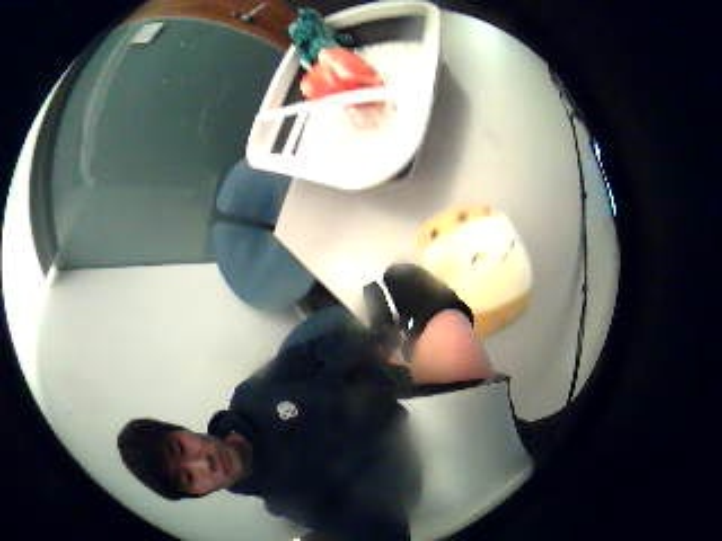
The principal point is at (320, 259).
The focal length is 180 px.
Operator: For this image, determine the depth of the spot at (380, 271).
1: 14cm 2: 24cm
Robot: 2
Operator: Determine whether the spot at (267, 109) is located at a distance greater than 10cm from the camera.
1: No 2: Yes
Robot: 2
